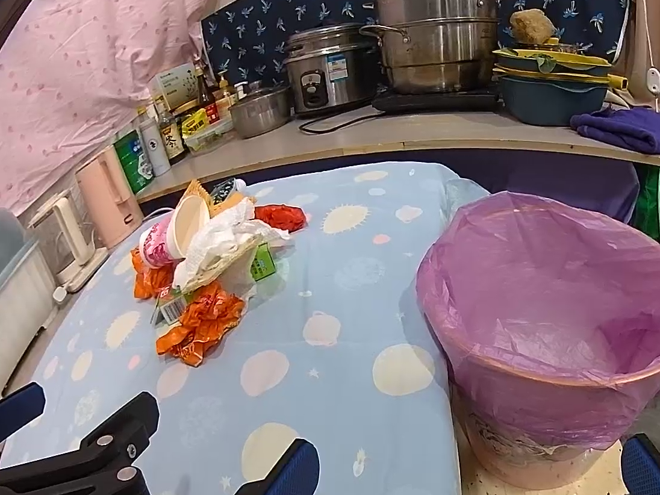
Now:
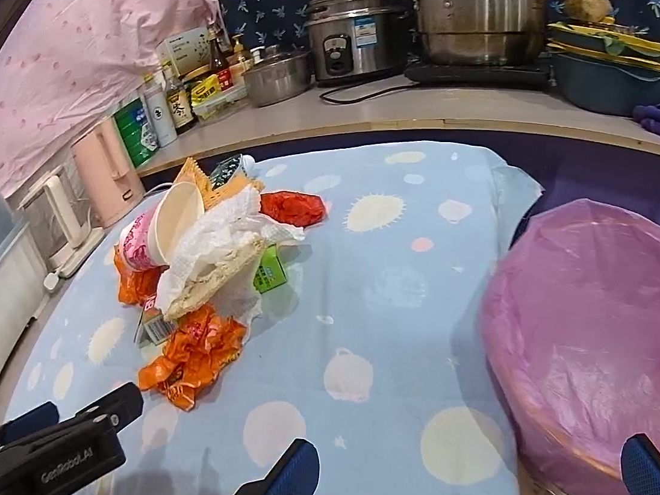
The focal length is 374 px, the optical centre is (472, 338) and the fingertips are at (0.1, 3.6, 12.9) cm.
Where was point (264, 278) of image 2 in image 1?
[258, 268]
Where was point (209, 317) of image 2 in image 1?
[217, 291]
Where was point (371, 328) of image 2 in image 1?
[340, 298]
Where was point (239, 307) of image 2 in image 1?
[239, 289]
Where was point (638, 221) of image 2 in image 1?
[553, 205]
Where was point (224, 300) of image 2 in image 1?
[228, 283]
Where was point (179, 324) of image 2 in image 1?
[193, 298]
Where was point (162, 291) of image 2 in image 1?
[179, 275]
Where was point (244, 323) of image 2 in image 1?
[243, 299]
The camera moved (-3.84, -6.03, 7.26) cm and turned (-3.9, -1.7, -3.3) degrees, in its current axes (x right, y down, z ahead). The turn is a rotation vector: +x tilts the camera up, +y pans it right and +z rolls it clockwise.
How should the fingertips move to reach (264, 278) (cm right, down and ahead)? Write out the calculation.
Same point in image 1: (258, 268)
Lens distortion: too large to triangulate
Depth ≈ 27.9 cm
Right of the camera ≈ -17.6 cm
Down from the camera ≈ -5.1 cm
From the fingertips = (right, down, depth) - fingertips = (-17.6, -5.1, 27.9) - (0.1, 3.6, 12.9) = (-17.7, -8.7, 15.0) cm
Between the fingers? no
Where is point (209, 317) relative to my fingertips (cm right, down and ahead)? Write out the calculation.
Same point in image 1: (217, 291)
Lens distortion: too large to triangulate
Depth ≈ 21.4 cm
Right of the camera ≈ -18.4 cm
Down from the camera ≈ -1.5 cm
From the fingertips = (right, down, depth) - fingertips = (-18.4, -1.5, 21.4) - (0.1, 3.6, 12.9) = (-18.5, -5.1, 8.5) cm
Between the fingers? no
